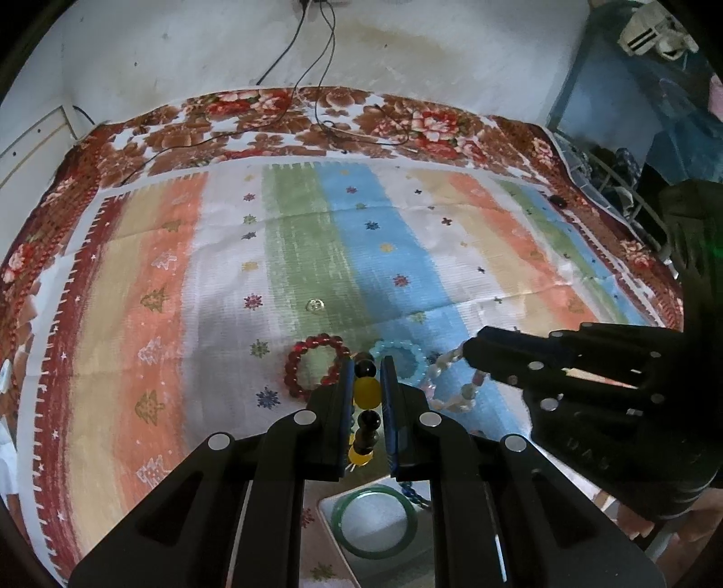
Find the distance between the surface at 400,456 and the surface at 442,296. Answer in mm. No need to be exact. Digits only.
315
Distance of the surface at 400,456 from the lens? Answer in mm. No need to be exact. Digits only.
67
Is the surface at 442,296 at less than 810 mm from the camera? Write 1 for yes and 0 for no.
1
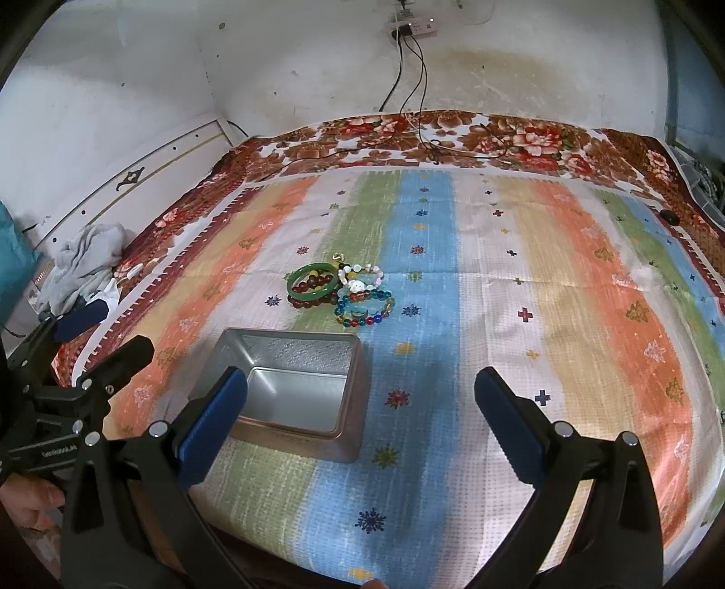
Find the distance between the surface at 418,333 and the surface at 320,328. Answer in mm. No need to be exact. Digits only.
116
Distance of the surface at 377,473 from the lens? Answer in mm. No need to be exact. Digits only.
194
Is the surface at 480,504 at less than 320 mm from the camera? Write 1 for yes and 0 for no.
1
